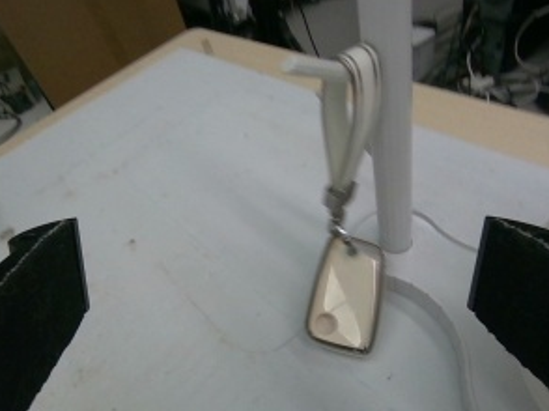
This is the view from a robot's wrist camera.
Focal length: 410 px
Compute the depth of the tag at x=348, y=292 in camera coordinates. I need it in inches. 9.6 in from the camera.
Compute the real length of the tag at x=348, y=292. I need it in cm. I'd put the tag at x=348, y=292 at 7.0 cm.
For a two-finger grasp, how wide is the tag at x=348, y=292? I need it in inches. Somewhere near 1.5 in.
